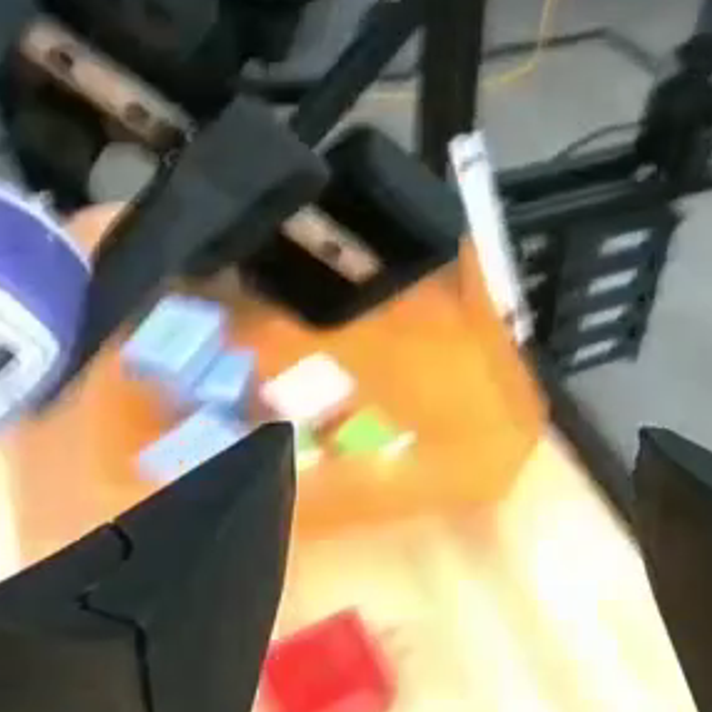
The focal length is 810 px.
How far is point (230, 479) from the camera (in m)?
0.09
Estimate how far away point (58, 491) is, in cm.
48.9
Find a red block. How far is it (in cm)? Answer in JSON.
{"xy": [324, 673], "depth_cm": 38.3}
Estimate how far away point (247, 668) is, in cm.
8.4
